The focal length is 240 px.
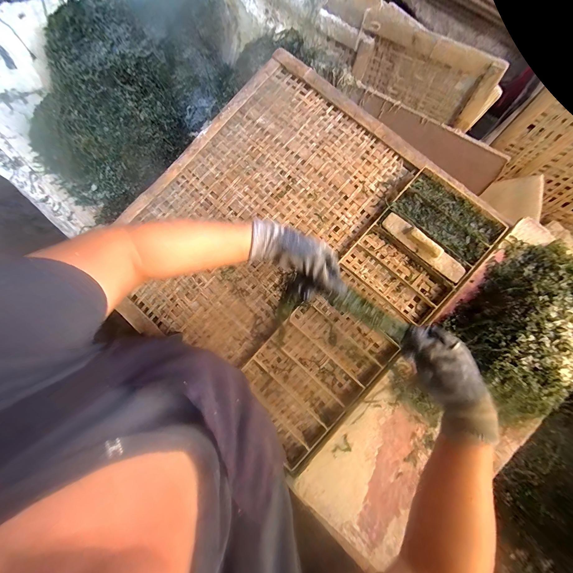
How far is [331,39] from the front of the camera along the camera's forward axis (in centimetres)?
78.0

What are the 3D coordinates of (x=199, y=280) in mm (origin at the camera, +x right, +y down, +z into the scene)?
(-215, -14, 607)

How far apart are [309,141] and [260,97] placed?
190 mm

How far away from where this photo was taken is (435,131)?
72.2cm

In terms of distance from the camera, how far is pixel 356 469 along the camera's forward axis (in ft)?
1.700

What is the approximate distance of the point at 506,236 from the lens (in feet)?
1.780

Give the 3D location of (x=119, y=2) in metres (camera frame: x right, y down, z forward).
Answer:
(-0.569, -0.972, 0.835)

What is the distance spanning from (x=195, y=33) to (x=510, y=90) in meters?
1.486

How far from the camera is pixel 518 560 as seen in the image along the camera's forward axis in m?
0.580

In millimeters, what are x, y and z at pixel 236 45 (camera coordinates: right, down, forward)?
(-200, -966, 980)

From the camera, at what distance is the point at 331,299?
405 mm

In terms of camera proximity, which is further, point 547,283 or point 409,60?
point 409,60

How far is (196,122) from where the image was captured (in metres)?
0.910

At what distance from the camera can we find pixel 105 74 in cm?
79.1

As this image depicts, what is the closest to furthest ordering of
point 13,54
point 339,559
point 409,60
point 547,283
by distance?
point 547,283 → point 339,559 → point 409,60 → point 13,54

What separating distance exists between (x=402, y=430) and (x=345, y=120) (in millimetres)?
754

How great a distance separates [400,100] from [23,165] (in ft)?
4.096

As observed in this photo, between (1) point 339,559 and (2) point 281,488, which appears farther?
(1) point 339,559

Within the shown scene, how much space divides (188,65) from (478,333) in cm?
119.9

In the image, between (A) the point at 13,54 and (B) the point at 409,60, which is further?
(A) the point at 13,54

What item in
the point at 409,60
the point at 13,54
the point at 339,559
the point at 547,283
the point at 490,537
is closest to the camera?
the point at 490,537

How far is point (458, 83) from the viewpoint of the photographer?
660mm

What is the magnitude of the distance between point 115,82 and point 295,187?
0.757 metres
